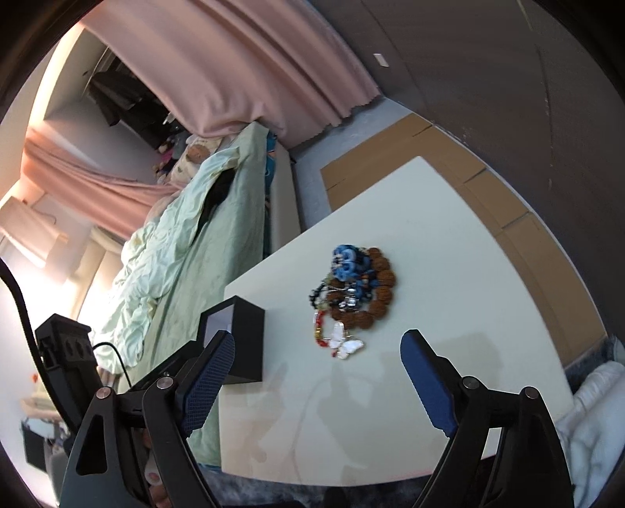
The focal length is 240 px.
Operator: What's the camera's distance to the point at (304, 81)? Round it.
Robot: ~116 cm.
Operator: Please tell me the depth of the point at (224, 274) as seen from the camera. Round it.
Robot: ~54 cm.
Operator: If I'm looking through this camera, how far away is the point at (227, 239)? Round it.
Robot: ~62 cm.
Operator: Tell me by how much the point at (255, 149) is farther from the camera than the point at (244, 392). Round it.
Robot: ~75 cm.
Operator: Is it the case that the point at (357, 275) lies farther from the camera than the point at (159, 199)? Write 1 for yes and 0 for no.
Robot: 0
